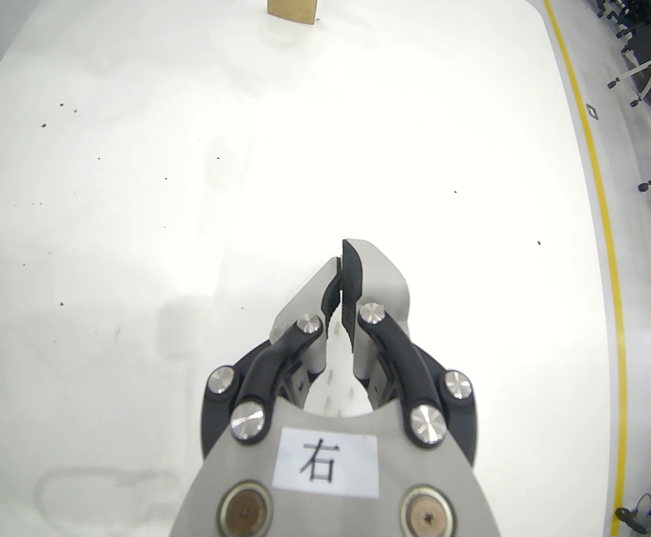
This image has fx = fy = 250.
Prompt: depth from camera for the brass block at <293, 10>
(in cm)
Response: about 21 cm

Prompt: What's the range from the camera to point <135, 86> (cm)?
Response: about 18 cm

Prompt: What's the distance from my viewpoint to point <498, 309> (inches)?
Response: about 8 in

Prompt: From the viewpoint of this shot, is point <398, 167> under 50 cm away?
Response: yep

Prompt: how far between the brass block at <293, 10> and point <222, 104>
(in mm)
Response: about 119 mm

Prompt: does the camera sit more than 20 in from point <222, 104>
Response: nope

